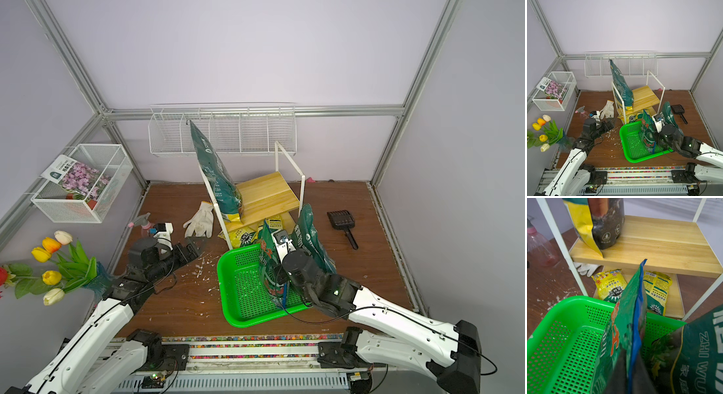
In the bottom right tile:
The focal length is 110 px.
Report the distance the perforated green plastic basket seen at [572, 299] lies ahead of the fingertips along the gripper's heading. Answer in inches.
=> 6.8
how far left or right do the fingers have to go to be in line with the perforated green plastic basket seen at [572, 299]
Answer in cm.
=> left: 14.0
